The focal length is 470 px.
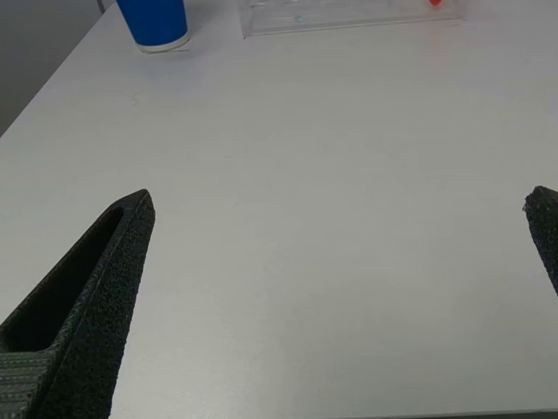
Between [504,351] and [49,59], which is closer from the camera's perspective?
[504,351]

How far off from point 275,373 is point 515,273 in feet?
0.460

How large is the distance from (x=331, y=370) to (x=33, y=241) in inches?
8.74

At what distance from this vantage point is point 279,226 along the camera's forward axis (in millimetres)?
304

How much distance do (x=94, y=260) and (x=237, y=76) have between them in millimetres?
392

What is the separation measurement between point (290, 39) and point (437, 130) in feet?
0.748

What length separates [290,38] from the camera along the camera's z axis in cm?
51.4

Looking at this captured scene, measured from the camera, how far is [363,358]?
0.227 meters

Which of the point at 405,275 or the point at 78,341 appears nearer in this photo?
the point at 78,341

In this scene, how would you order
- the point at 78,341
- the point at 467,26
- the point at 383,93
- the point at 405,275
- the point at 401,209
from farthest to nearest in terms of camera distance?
the point at 467,26, the point at 383,93, the point at 401,209, the point at 405,275, the point at 78,341

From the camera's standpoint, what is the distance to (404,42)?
0.472 meters

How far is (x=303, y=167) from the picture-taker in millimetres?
345

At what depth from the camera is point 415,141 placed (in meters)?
0.349

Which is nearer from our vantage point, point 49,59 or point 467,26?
point 467,26

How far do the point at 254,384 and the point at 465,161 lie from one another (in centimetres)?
21.0

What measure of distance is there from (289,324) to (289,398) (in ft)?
0.132

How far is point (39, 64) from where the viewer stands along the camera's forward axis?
80.8 cm

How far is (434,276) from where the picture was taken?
10.15 inches

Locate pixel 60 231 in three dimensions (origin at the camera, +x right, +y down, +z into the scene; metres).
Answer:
(-0.148, 0.015, 0.330)

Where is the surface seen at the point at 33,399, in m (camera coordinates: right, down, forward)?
(-0.034, 0.027, 0.067)

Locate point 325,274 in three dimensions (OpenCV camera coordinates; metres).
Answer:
(0.027, 0.037, 0.270)

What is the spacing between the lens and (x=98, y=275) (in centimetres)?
9.1

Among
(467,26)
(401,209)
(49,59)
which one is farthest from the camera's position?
(49,59)
